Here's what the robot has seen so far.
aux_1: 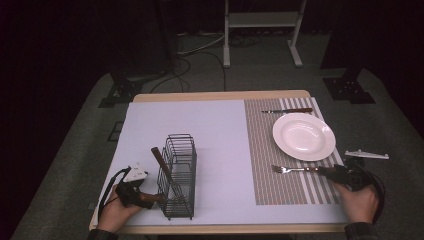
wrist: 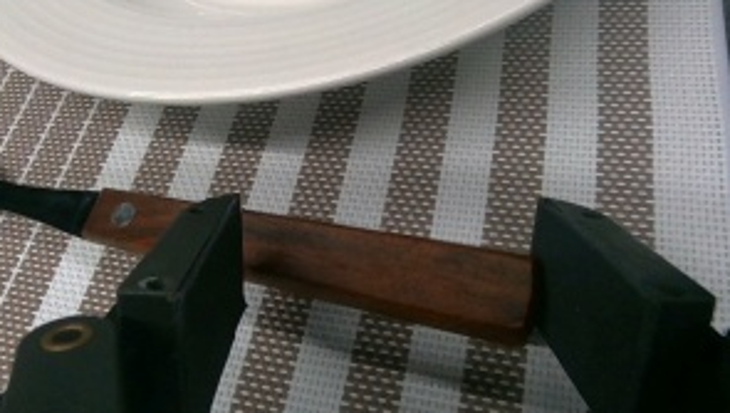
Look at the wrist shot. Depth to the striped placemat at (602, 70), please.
13.6 cm

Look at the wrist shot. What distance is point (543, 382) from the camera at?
10.7 cm

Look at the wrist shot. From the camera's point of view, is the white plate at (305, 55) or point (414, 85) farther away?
point (414, 85)

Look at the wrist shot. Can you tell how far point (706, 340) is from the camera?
6.6 cm

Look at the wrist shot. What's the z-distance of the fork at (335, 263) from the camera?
9.2 cm

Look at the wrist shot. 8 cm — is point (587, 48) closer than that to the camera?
no

